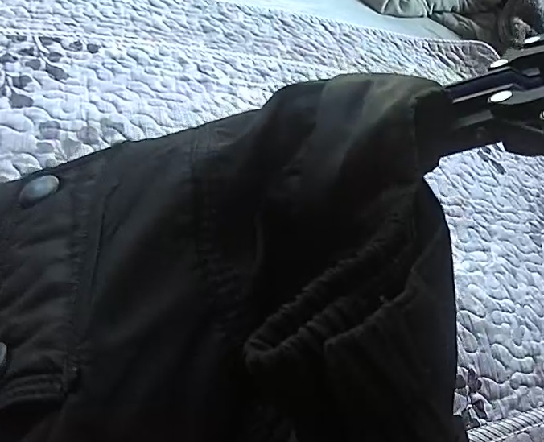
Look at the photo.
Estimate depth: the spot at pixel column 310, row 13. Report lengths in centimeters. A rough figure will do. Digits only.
73

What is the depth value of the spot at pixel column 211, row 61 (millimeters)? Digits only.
536

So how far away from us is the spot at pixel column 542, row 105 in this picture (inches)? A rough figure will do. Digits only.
5

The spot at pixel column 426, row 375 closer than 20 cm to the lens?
Yep

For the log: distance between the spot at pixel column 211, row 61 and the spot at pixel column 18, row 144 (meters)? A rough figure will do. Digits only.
0.25

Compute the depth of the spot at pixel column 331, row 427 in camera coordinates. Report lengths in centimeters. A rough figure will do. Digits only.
9

